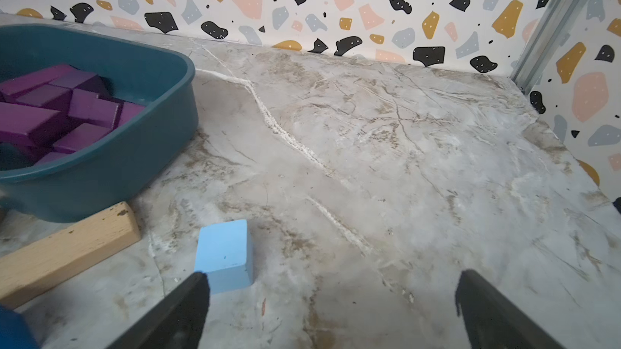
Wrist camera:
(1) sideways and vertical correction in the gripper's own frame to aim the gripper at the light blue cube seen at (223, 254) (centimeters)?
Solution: 6.7 cm to the left, then 3.8 cm down
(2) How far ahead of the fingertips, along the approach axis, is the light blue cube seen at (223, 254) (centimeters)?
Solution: approximately 4.5 cm
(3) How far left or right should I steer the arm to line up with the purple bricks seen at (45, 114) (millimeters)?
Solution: 237 mm to the left
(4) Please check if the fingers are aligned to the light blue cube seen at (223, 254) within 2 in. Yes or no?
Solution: no
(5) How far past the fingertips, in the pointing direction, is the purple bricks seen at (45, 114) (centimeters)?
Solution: approximately 12.9 cm
